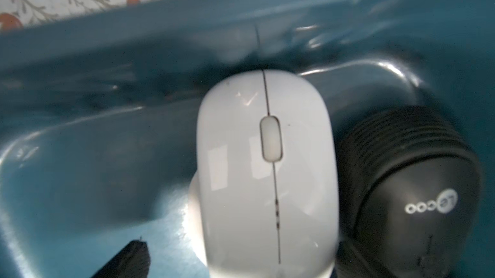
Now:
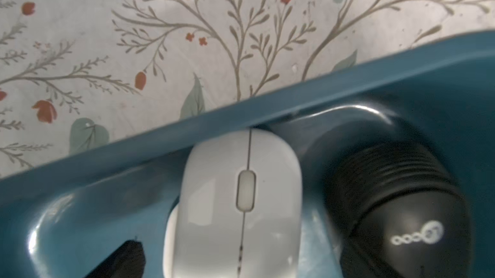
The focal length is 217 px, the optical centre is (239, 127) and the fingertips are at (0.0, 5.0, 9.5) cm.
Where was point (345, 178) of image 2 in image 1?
[359, 142]
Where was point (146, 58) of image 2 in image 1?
out of view
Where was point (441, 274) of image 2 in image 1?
[445, 245]
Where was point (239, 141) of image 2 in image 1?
[254, 85]
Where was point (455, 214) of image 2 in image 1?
[471, 184]
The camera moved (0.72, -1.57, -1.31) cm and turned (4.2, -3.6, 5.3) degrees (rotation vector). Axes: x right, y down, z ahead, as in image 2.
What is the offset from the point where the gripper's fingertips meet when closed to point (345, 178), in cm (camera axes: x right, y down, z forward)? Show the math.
In image 1: (359, 142)
Lens distortion: small
With the camera's turn undone = (359, 142) rotated by (-4.2, 3.6, -5.3) degrees = (380, 147)
Disparity in x = 380 − 345 = 35 px
Pixels from centre = 380 − 239 = 141 px
Depth = (focal length × move right − pixels from centre × move ahead) ÷ disparity = (217 × 0.72 − 141 × (-1.31)) ÷ 35 = (156.24 − (-184.71)) ÷ 35 = 340.95 ÷ 35 = 9.7 cm
Right of the camera ≈ 4.8 cm
Down from the camera ≈ 2.1 cm
From the fingertips = (right, down, depth) − fingertips = (4.8, 2.1, 9.7) − (0.0, 5.0, 9.5) = (4.8, -2.9, 0.2) cm
Between the fingers? no
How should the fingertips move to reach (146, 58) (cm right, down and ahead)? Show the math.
In image 1: out of view, so can't triangulate
Estimated depth ≈ 11.0 cm
Right of the camera ≈ -4.7 cm
Down from the camera ≈ -3.3 cm
From the fingertips = (right, down, depth) − fingertips = (-4.7, -3.3, 11.0) − (0.0, 5.0, 9.5) = (-4.7, -8.3, 1.5) cm
Between the fingers? no
